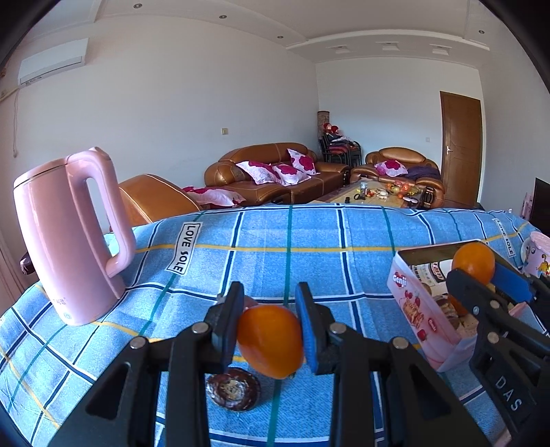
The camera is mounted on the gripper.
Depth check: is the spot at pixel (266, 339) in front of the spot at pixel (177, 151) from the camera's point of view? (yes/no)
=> yes
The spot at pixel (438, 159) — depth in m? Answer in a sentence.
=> The spot at pixel (438, 159) has a depth from the camera of 2.73 m.
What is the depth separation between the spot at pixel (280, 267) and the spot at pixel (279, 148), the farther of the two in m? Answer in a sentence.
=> The depth gap between the spot at pixel (280, 267) and the farther spot at pixel (279, 148) is 2.60 m.
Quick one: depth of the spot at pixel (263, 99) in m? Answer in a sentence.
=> The range from the camera to the spot at pixel (263, 99) is 2.73 m.
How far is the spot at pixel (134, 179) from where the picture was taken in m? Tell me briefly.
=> The depth of the spot at pixel (134, 179) is 1.01 m.
